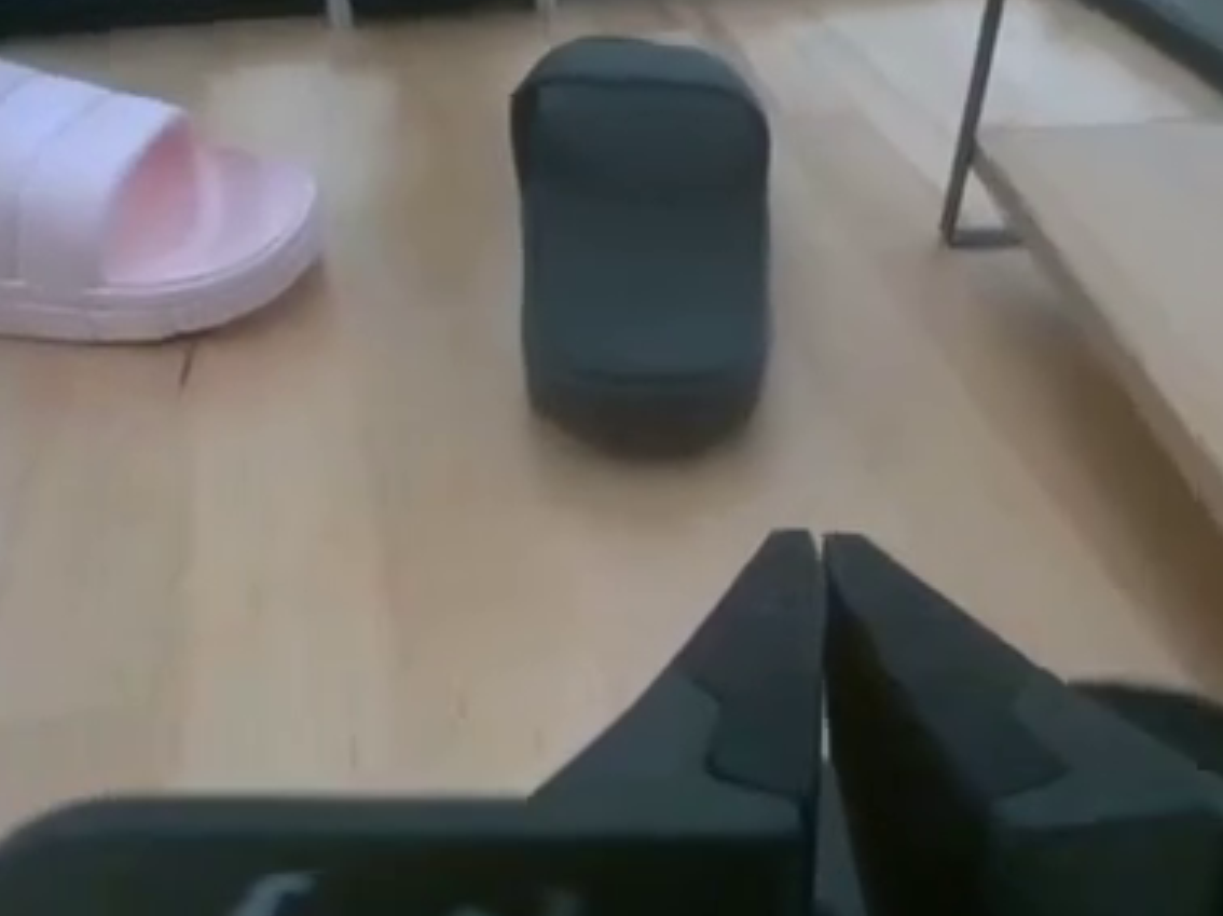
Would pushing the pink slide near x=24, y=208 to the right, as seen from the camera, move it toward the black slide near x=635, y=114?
Yes.

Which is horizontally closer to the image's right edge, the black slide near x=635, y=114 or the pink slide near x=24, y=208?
The black slide.

